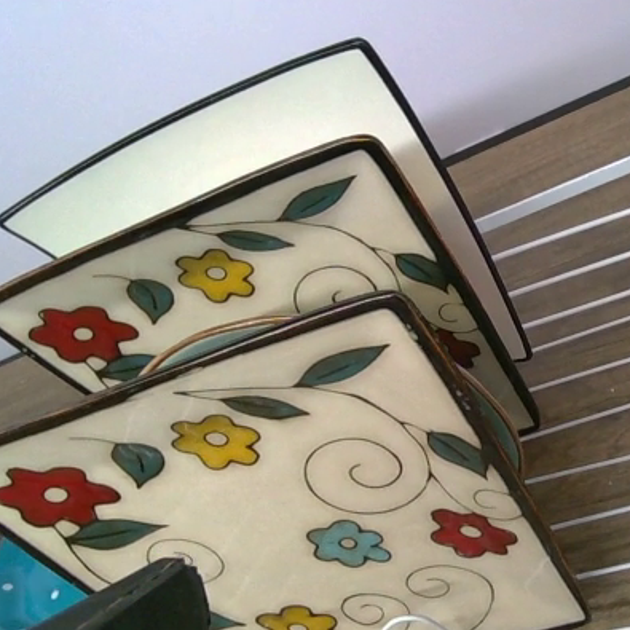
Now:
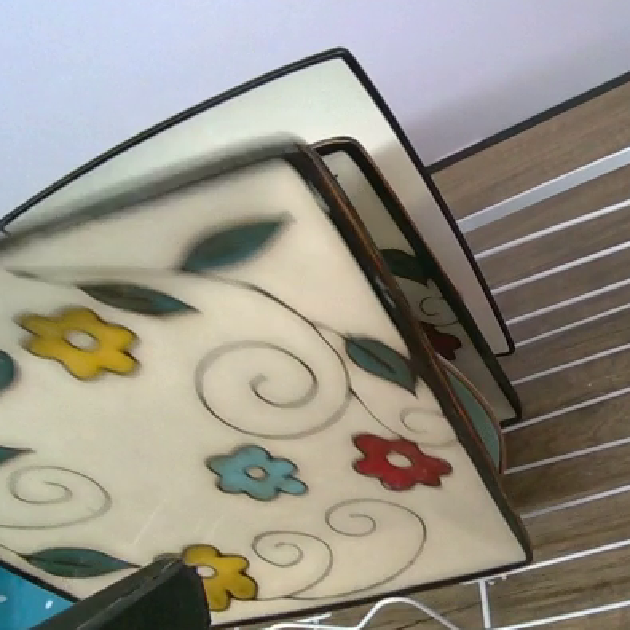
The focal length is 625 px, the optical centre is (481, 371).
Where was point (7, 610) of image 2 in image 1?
[13, 599]
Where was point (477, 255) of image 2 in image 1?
[496, 256]
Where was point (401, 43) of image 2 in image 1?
[423, 32]
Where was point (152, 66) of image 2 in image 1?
[170, 53]
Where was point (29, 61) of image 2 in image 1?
[46, 47]
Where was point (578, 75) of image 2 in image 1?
[605, 67]
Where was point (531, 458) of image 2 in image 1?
[550, 466]
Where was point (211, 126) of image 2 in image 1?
[224, 118]
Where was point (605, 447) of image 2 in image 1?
[627, 457]
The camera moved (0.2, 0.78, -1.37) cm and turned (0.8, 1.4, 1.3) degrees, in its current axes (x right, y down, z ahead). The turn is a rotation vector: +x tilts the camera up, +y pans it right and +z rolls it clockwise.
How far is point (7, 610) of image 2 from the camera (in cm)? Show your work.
Same point in image 1: (13, 599)
Lens distortion: too large to triangulate
Estimated depth ≈ 48.8 cm
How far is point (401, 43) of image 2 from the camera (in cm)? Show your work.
Same point in image 1: (423, 32)
Lens distortion: small
Corrected for the turn = (423, 32) rotated by (-0.8, -1.4, -1.3) degrees = (400, 44)
Parallax in x = 400 − 401 = -1 px, too small to triangulate
Estimated depth ≈ 53.9 cm
